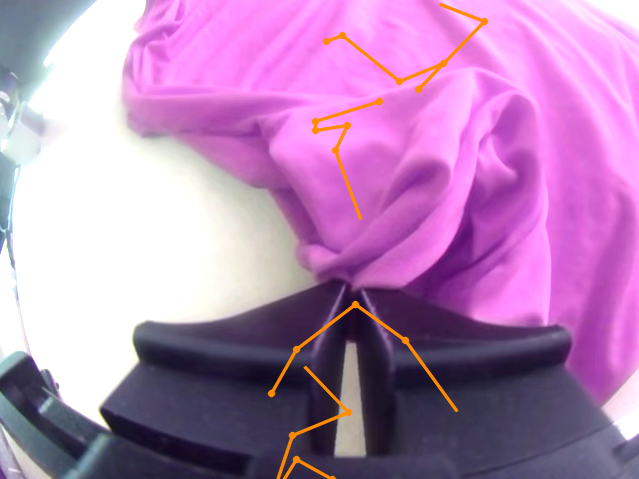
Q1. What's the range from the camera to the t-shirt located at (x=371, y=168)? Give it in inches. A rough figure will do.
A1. 4 inches.

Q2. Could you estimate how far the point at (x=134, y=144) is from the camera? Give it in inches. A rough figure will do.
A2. 8 inches.

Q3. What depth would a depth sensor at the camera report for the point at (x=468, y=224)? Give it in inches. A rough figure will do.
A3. 4 inches.

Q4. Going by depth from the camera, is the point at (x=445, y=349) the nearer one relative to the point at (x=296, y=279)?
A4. Yes.

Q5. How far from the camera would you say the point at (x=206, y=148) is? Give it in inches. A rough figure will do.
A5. 7 inches.

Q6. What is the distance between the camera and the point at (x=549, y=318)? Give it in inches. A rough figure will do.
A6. 4 inches.

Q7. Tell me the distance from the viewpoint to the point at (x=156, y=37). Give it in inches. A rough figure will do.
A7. 8 inches.

